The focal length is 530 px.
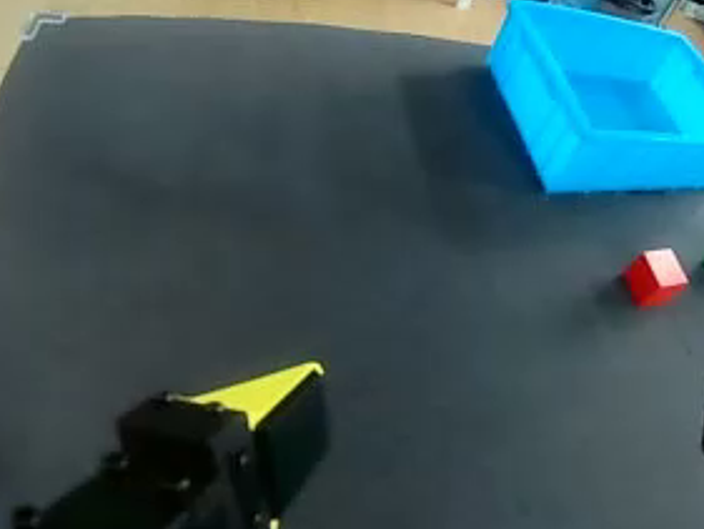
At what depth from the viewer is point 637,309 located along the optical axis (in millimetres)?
326

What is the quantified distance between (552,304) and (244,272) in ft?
0.63

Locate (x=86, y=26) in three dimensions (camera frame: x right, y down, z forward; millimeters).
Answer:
(-247, -185, 387)

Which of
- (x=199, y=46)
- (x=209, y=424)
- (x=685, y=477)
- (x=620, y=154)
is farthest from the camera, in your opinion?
(x=199, y=46)

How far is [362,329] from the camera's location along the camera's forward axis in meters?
0.30

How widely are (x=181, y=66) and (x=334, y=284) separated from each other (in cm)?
21.1

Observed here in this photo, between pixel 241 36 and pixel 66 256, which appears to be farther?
pixel 241 36

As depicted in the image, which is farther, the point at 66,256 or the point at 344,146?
the point at 344,146

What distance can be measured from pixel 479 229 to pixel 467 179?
4.4 centimetres

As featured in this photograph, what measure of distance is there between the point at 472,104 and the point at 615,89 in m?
0.18

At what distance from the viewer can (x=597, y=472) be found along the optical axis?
26.2 cm

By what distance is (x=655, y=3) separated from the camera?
1.80m

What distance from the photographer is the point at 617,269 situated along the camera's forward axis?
1.131 ft

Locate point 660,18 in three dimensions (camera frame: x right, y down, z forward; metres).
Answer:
(1.381, -1.134, 1.932)

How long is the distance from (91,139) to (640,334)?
1.302 ft

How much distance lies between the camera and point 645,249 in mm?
359

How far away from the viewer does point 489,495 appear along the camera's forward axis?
252mm

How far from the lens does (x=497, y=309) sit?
315 millimetres

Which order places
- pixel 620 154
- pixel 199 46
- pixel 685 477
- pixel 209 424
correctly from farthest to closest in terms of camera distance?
pixel 199 46, pixel 620 154, pixel 685 477, pixel 209 424

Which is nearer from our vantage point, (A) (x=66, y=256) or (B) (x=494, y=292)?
(A) (x=66, y=256)

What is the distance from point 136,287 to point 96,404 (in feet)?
0.23

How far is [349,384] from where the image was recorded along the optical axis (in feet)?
0.91

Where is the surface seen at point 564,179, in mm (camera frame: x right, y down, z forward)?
(156, -62, 361)
